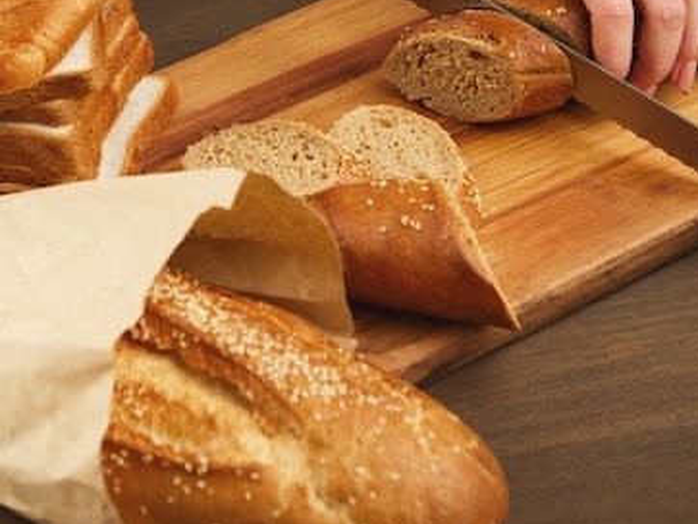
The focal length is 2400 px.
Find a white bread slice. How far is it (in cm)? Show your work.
Location: (137, 126)
Opposite edges: (107, 178), (166, 78)
Apparent span = √((166 − 107)² + (178 − 78)²) = 116 px
True span ≈ 6.1 cm
Distance = focal length × true span ÷ apparent span = 2400 × 6.1 ÷ 116 = 126.2 cm
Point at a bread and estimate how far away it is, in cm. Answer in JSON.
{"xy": [284, 451], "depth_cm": 98.3}
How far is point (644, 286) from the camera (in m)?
1.131
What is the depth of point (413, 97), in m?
1.290
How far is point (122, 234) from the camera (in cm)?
104.6
